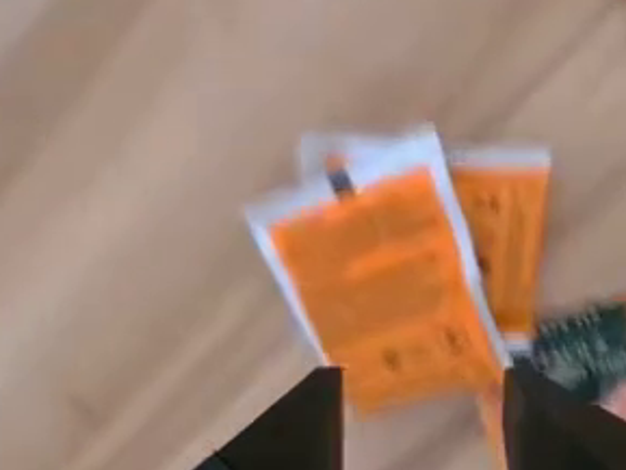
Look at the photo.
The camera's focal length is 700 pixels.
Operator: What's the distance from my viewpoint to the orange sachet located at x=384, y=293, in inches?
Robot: 8.6 inches
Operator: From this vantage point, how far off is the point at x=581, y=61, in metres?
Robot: 0.207 metres
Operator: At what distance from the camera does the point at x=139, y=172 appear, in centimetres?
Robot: 24.9 centimetres
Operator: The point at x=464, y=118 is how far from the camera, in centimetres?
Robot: 21.8 centimetres
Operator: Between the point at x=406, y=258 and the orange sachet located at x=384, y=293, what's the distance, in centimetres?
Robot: 1.3 centimetres
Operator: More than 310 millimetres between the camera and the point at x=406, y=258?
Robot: no
